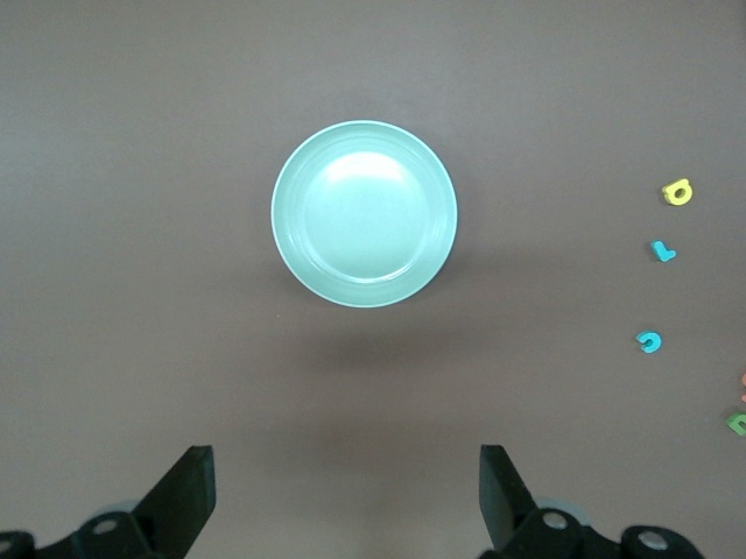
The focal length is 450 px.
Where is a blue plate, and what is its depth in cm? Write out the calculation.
Location: (364, 200)
Endpoints: (364, 121), (364, 306)
Span in pixels = 306 − 121 = 185 px
Actual span ≈ 19.6 cm
Depth = focal length × actual span / span in pixels = 450 × 19.6 / 185 = 47.7 cm
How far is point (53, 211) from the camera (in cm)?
51.6
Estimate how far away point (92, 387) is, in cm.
56.4
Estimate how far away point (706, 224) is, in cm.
49.1
